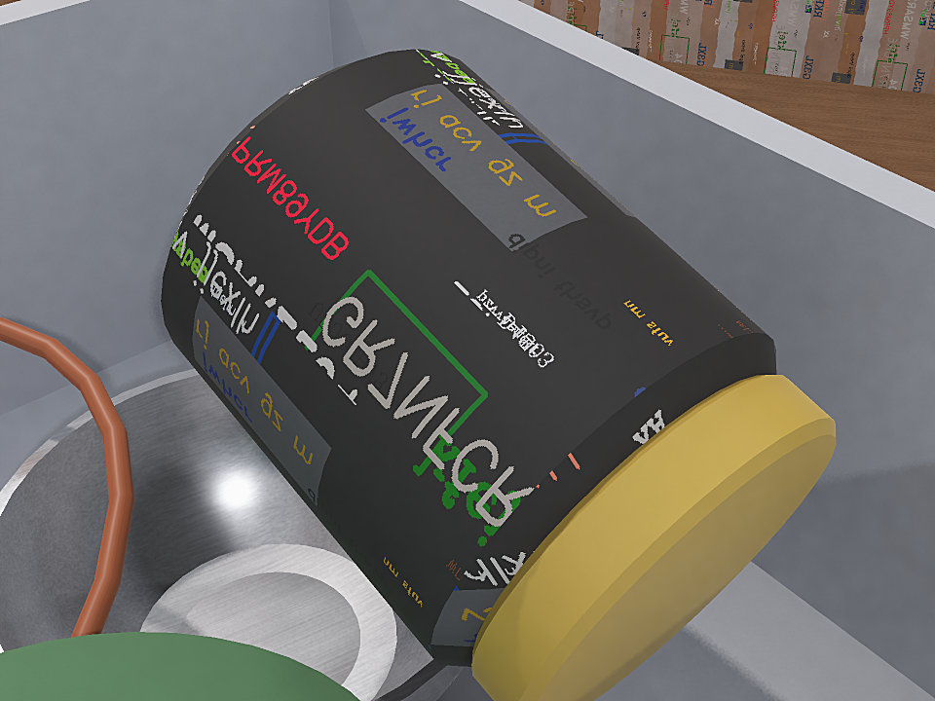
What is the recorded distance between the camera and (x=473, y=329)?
0.199 meters

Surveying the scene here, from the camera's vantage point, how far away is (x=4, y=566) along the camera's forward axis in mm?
276

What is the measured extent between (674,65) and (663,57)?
2.9 centimetres

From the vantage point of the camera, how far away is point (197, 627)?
306 mm

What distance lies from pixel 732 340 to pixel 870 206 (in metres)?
0.064

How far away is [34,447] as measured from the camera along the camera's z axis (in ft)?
1.191

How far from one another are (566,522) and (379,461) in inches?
1.33

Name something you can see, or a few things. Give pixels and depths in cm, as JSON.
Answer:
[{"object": "jar", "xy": [485, 375], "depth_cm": 19.6}]

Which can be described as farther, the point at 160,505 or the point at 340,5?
the point at 340,5

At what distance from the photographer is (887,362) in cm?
26.2

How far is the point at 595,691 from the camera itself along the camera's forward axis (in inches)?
9.24

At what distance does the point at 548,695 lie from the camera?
20.4cm

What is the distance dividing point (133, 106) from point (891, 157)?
76.98 inches

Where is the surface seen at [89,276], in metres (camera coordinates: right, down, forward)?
(-0.114, -0.022, 0.371)

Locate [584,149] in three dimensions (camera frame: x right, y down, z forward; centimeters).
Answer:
(3.0, -5.1, 31.2)

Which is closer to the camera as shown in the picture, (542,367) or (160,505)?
(542,367)

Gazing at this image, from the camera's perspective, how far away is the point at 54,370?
0.379m

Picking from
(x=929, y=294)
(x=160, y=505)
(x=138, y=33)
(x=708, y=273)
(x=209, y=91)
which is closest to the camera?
(x=929, y=294)
